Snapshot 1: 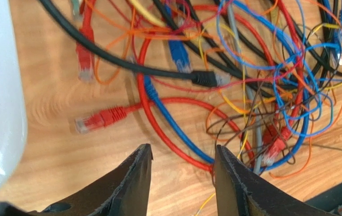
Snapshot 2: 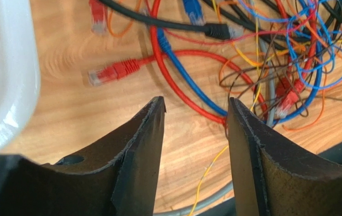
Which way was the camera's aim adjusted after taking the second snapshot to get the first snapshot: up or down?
Up

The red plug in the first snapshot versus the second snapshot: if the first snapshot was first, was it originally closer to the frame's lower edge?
Yes

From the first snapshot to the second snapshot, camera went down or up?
Down

